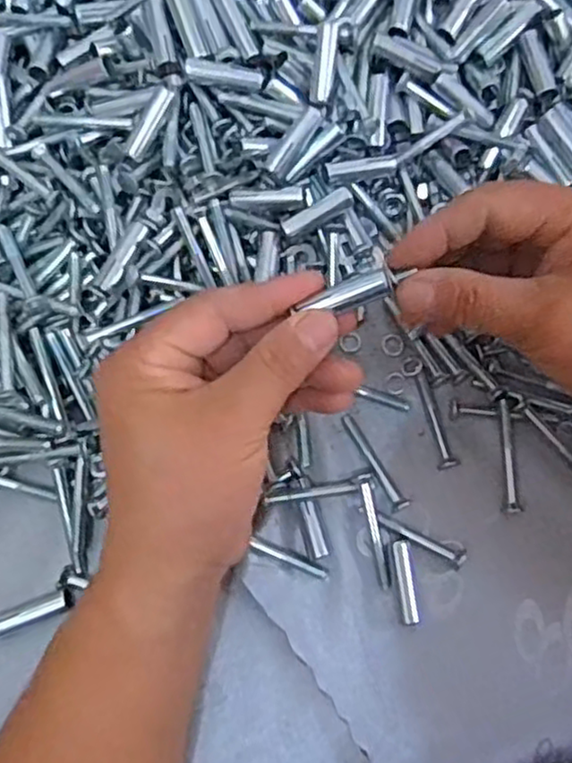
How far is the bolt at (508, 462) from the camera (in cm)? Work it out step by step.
Opposite edges: (502, 397), (513, 513)
True size ~ 5.8 cm
Size in the image = sqrt((513 - 502)**2 + (513 - 397)**2) = 117 px
Focal length ~ 710 px
Distance from the camera = focal length * true size / size in the image = 710 * 5.8 / 117 = 35.2 cm
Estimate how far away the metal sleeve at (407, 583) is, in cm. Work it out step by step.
Opposite edges: (398, 540), (410, 626)
True size ~ 4.2 cm
Size in the image = sqrt((410 - 398)**2 + (626 - 540)**2) = 87 px
Distance from the camera = focal length * true size / size in the image = 710 * 4.2 / 87 = 34.3 cm
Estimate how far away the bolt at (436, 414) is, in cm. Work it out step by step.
Opposite edges: (421, 369), (449, 468)
True size ~ 5.2 cm
Size in the image = sqrt((449 - 421)**2 + (468 - 369)**2) = 103 px
Distance from the camera = focal length * true size / size in the image = 710 * 5.2 / 103 = 35.8 cm
